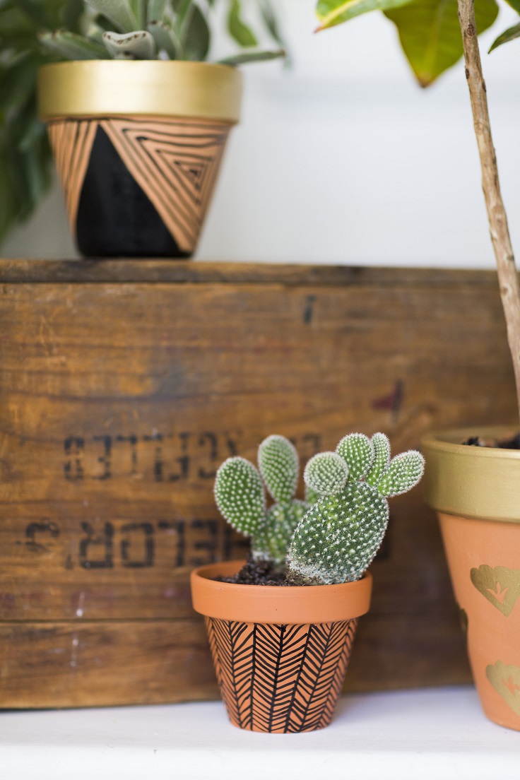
* **estimated depth of the spot at pixel (252, 145):** 82.1cm
* **depth at the gold painted pot rim at (140, 89):** 63.2cm
* **farthest of the spot at pixel (366, 111) and the spot at pixel (518, 669):** the spot at pixel (366, 111)
